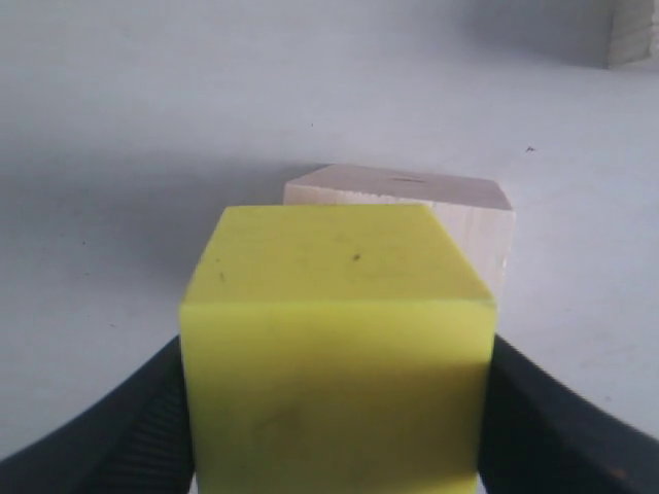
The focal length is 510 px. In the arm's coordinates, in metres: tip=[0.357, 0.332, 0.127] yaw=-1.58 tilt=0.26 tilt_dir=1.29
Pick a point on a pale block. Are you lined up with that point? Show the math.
Pale block: pixel (634, 37)
Going straight down, the gripper lands at: (334, 369)
Offset right in the image ≈ 0.084 m
Offset up in the image ≈ 0.083 m
Image right, in the arm's axes = (cos(yaw), sin(yaw)) = (cos(-1.58), sin(-1.58)) = (-0.009, -1.000)
Image up, in the arm's axes = (-sin(yaw), cos(yaw)) = (1.000, -0.009)
Move = offset right * image right + offset up * image up = 0.084 * (-0.009, -1.000) + 0.083 * (1.000, -0.009) = (0.082, -0.085) m
Goal = tip + move = (0.357, 0.332) + (0.082, -0.085) = (0.439, 0.247) m
Distance to move = sqrt(0.082^2 + (-0.085)^2) = 0.118 m
Lined up (within 0.02 m)? 0.118 >= 0.02, so no
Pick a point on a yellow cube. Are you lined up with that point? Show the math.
Yellow cube: pixel (336, 350)
Going straight down, the gripper lands at: (334, 369)
Offset right in the image ≈ 0.006 m
Offset up in the image ≈ 0.020 m
Image right, in the arm's axes = (cos(yaw), sin(yaw)) = (cos(-1.58), sin(-1.58)) = (-0.009, -1.000)
Image up, in the arm's axes = (-sin(yaw), cos(yaw)) = (1.000, -0.009)
Move = offset right * image right + offset up * image up = 0.006 * (-0.009, -1.000) + 0.020 * (1.000, -0.009) = (0.020, -0.006) m
Goal = tip + move = (0.357, 0.332) + (0.020, -0.006) = (0.377, 0.326) m
Distance to move = sqrt(0.020^2 + (-0.006)^2) = 0.021 m
Lined up (within 0.02 m)? 0.021 >= 0.02, so no
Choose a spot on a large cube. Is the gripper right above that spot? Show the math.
Large cube: pixel (454, 206)
Going straight down, the gripper lands at: (334, 369)
Offset right in the image ≈ 0.025 m
Offset up in the image ≈ 0.025 m
Image right, in the arm's axes = (cos(yaw), sin(yaw)) = (cos(-1.58), sin(-1.58)) = (-0.009, -1.000)
Image up, in the arm's axes = (-sin(yaw), cos(yaw)) = (1.000, -0.009)
Move = offset right * image right + offset up * image up = 0.025 * (-0.009, -1.000) + 0.025 * (1.000, -0.009) = (0.025, -0.025) m
Goal = tip + move = (0.357, 0.332) + (0.025, -0.025) = (0.382, 0.307) m
Distance to move = sqrt(0.025^2 + (-0.025)^2) = 0.035 m
Lined up (within 0.02 m)? 0.035 >= 0.02, so no
